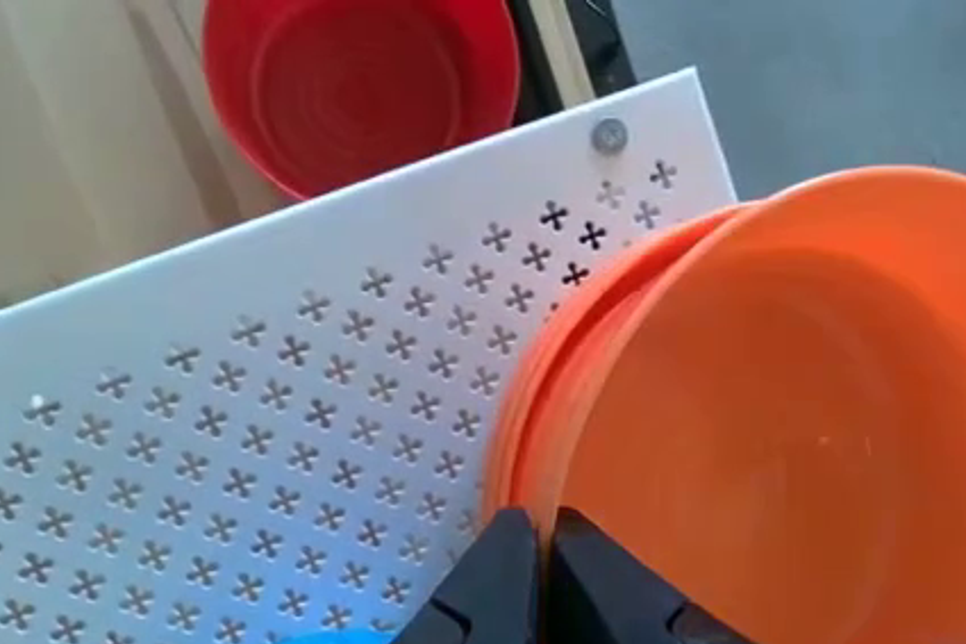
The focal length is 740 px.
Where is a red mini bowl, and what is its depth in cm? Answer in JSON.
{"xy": [360, 83], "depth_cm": 32.4}
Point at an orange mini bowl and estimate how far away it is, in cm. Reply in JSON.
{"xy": [864, 451], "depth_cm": 16.2}
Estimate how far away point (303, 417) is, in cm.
18.1
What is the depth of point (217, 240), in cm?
17.3
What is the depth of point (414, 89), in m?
0.33
